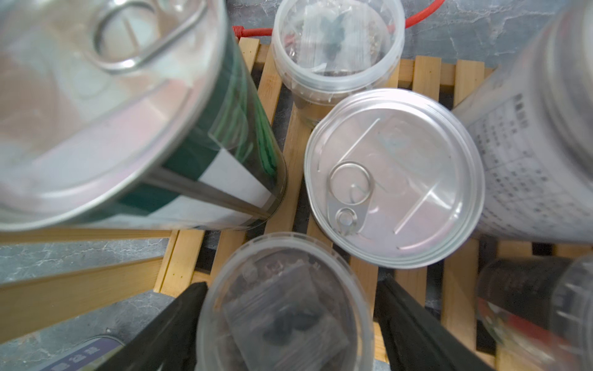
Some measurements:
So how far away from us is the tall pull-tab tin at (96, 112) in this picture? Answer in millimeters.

48 millimeters

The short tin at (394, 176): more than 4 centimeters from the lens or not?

yep

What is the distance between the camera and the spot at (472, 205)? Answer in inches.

3.5 inches

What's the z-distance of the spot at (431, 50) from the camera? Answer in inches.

7.7 inches

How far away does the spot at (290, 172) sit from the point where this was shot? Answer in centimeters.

16.0 centimeters

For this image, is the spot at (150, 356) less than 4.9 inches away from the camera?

yep

